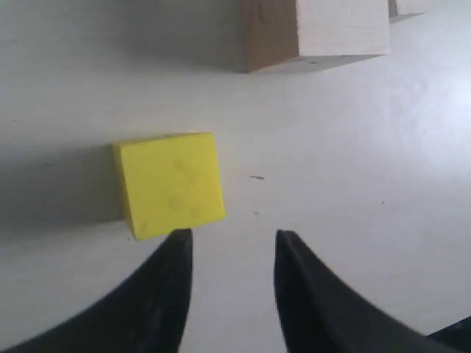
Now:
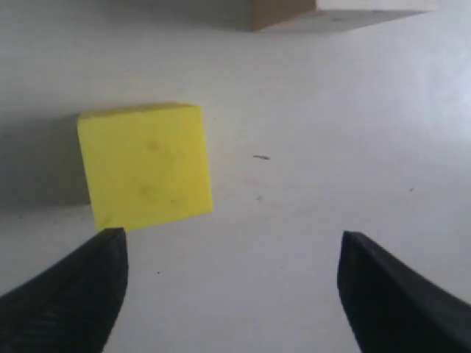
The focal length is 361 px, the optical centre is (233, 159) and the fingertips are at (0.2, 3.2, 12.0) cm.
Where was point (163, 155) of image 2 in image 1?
[187, 172]
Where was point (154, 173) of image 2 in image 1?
[180, 187]
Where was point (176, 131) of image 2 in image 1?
[196, 153]
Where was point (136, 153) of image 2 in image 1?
[166, 171]
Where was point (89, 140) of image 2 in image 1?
[130, 162]
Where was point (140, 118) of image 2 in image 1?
[169, 143]
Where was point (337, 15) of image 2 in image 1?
[314, 60]
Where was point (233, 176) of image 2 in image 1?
[235, 194]
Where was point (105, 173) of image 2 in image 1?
[143, 188]
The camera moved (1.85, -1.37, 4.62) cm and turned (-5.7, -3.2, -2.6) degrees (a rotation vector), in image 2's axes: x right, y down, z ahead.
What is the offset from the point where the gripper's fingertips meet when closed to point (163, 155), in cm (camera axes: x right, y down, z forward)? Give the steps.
Same point in image 1: (187, 172)
Lens distortion: small
With the camera's turn undone = (187, 172) rotated by (5.7, 3.2, 2.6) degrees = (208, 134)
Disparity in x = 208 - 163 = 45 px
Pixels from centre = 208 - 233 = -25 px
Depth = (focal length · move right - pixels from centre · move ahead) / disparity = (361 · 1.85 - (-25) · 4.62) / 45 = (667.85 - (-115.5)) / 45 = 783.35 / 45 = 17.4 cm
Right of the camera = (x - centre x) · depth / focal length = (163 - 233) · 17.4 / 361 = -3.4 cm
Down from the camera = (y - centre y) · depth / focal length = (155 - 159) · 17.4 / 361 = -0.2 cm
Offset = (right, down, depth) - fingertips = (-3.4, -0.2, 17.4) - (0.2, 3.2, 12.0) = (-3.6, -3.4, 5.4) cm
Is that point where the fingertips would close? no
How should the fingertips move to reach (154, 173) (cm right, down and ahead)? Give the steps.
Same point in image 1: (180, 187)
Lens distortion: small
With the camera's turn undone = (180, 187) rotated by (5.7, 3.2, 2.6) degrees = (200, 149)
Disparity in x = 200 - 154 = 46 px
Pixels from centre = 200 - 233 = -33 px
Depth = (focal length · move right - pixels from centre · move ahead) / disparity = (361 · 1.85 - (-33) · 4.62) / 46 = (667.85 - (-152.46)) / 46 = 820.31 / 46 = 17.8 cm
Right of the camera = (x - centre x) · depth / focal length = (154 - 233) · 17.8 / 361 = -3.9 cm
Down from the camera = (y - centre y) · depth / focal length = (173 - 159) · 17.8 / 361 = 0.7 cm
Offset = (right, down, depth) - fingertips = (-3.9, 0.7, 17.8) - (0.2, 3.2, 12.0) = (-4.1, -2.5, 5.8) cm
Is that point where the fingertips would close? no
